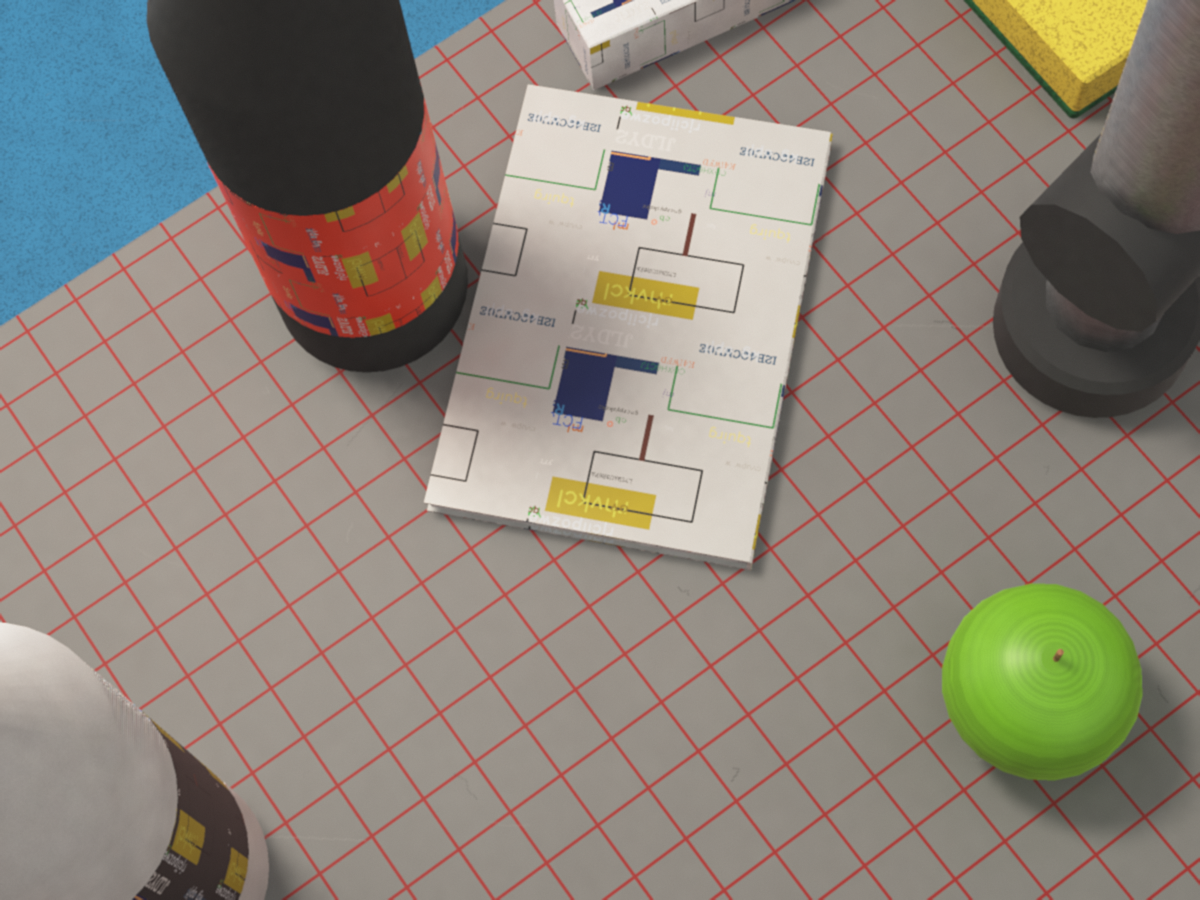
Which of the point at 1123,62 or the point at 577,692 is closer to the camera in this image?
the point at 577,692

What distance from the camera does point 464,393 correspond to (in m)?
0.889

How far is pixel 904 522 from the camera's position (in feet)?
2.856

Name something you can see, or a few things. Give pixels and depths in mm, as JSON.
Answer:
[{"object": "book", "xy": [633, 327], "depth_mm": 896}]

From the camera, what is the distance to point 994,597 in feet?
2.637

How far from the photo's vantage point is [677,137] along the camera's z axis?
92.8 cm

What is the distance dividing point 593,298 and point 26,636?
0.353 metres

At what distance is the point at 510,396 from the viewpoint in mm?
887

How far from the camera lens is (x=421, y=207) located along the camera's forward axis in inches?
31.66

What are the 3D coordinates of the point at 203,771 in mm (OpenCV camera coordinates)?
(-148, 120, 752)

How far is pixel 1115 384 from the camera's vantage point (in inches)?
33.53

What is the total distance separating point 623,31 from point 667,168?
0.065 meters

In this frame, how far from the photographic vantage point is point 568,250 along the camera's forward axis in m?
0.910

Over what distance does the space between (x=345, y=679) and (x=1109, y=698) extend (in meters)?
0.316

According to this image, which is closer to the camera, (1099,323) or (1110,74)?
(1099,323)

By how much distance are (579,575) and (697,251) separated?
0.158m

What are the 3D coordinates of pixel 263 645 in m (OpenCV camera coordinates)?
(-0.145, 0.084, 0.865)
